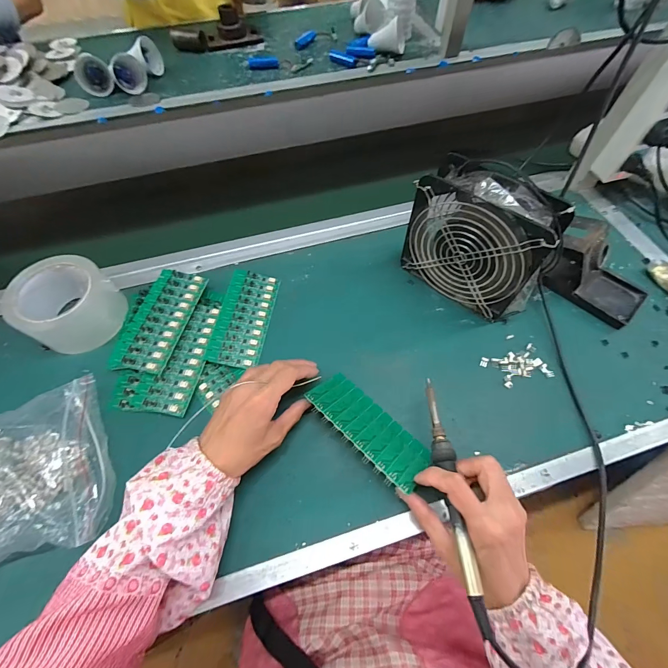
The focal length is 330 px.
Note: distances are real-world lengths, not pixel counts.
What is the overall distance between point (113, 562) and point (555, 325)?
0.508 metres

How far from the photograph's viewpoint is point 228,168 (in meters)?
0.745

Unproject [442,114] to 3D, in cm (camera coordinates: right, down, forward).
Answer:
(20.6, -41.6, 63.1)

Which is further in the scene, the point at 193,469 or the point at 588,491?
the point at 588,491

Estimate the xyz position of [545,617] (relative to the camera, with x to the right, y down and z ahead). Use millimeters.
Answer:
(166, 222, 260)

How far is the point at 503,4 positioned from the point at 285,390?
1417 millimetres

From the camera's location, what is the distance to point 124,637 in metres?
0.244

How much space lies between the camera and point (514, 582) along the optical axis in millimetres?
271

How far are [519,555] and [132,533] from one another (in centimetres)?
31.5

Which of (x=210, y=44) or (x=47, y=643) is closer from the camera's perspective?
(x=47, y=643)

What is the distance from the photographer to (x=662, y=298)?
1.453ft

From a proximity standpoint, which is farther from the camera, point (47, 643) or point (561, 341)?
point (561, 341)

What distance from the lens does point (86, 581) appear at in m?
0.244

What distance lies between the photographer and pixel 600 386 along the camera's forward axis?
38.5cm

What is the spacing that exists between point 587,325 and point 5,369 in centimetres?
72.8

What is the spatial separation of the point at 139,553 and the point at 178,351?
0.691 ft

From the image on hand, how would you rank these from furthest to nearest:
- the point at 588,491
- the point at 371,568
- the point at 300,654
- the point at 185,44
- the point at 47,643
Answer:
the point at 588,491
the point at 185,44
the point at 371,568
the point at 300,654
the point at 47,643

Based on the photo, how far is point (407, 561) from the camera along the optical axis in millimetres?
421

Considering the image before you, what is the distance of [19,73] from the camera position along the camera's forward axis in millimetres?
720

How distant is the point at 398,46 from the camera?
764 millimetres

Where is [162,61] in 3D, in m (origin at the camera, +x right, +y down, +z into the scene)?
(-0.400, -0.635, 0.774)

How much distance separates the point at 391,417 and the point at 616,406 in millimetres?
253

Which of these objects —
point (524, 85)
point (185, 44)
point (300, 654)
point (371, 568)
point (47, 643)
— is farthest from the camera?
point (185, 44)
